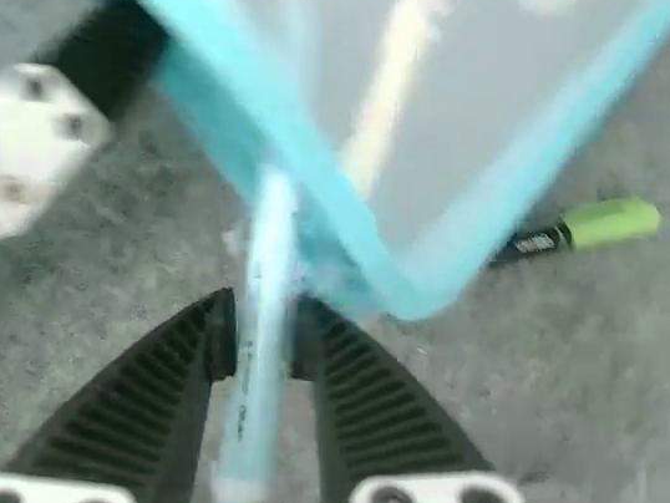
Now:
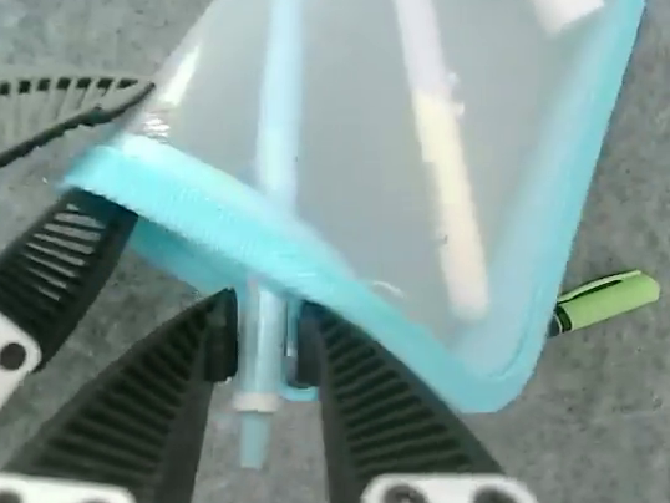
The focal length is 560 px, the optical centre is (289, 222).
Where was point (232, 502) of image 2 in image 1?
hidden
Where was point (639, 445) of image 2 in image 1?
[610, 359]
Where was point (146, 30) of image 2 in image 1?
out of view
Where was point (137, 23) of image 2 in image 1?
out of view
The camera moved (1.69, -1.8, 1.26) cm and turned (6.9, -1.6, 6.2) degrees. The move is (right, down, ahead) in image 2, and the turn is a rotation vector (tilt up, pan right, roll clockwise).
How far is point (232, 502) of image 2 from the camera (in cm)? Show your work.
Match in image 1: hidden, so can't triangulate
Estimated depth ≈ 24.4 cm
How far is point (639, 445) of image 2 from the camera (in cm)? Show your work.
Match in image 1: (610, 359)
Lens distortion: small
Corrected for the turn = (610, 359) rotated by (-6.9, 1.6, -6.2) degrees = (660, 397)
Parallax in y = 397 - 445 = -48 px
Pixels from centre = 397 - 222 = 175 px
Depth = (focal length × move down - pixels from centre × move ahead) / parallax = (560 × (-1.8) - 175 × 1.26) / (-48) = (-1008 - 220.5) / (-48) = -1228.5 / (-48) = 25.6 cm
